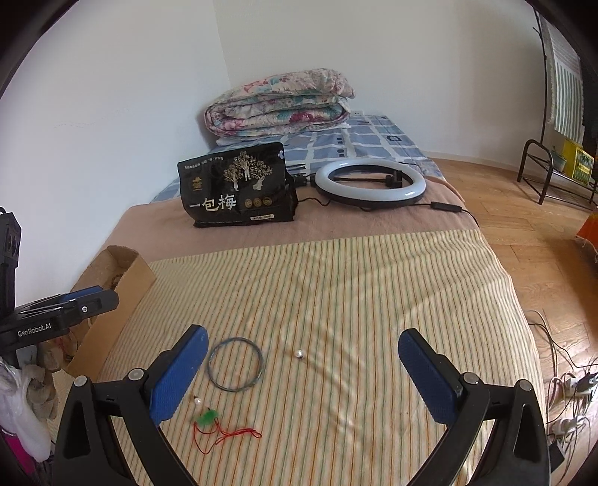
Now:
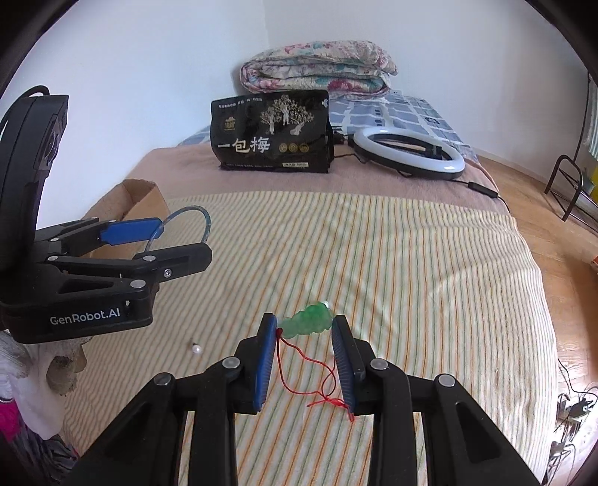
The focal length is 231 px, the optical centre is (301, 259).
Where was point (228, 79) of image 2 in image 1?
[194, 124]
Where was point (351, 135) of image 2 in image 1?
[313, 176]
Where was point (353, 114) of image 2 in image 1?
[316, 147]
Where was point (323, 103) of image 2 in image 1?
[279, 155]
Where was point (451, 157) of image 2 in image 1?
[412, 180]
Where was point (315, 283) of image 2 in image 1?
[288, 334]
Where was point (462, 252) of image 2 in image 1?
[424, 280]
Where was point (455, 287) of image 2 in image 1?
[419, 317]
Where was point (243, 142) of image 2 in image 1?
[212, 201]
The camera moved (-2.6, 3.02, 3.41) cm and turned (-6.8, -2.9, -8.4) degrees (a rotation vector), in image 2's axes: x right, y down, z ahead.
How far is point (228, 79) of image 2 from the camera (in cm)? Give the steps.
Match in image 1: (194, 124)
Lens distortion: too large to triangulate
Depth ~ 84.3 cm
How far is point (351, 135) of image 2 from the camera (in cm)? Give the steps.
Match in image 1: (313, 176)
Lens distortion: too large to triangulate
Depth ~ 44.9 cm
